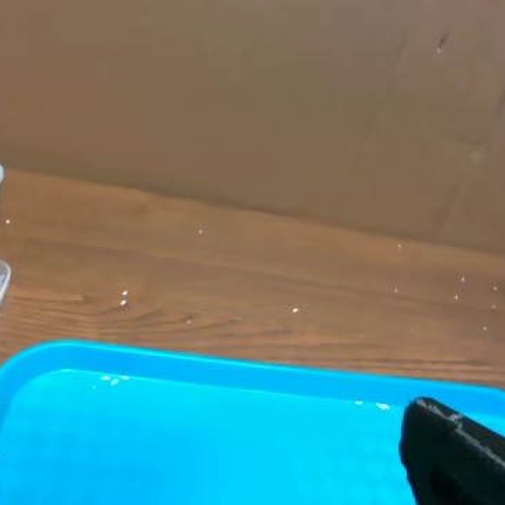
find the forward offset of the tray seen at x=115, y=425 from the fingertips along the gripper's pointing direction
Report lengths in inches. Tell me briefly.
The tray seen at x=115, y=425 is 5.5 in ahead.
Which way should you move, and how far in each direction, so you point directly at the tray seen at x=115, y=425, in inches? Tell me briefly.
Jog 1.8 in to the left and 5.9 in down.
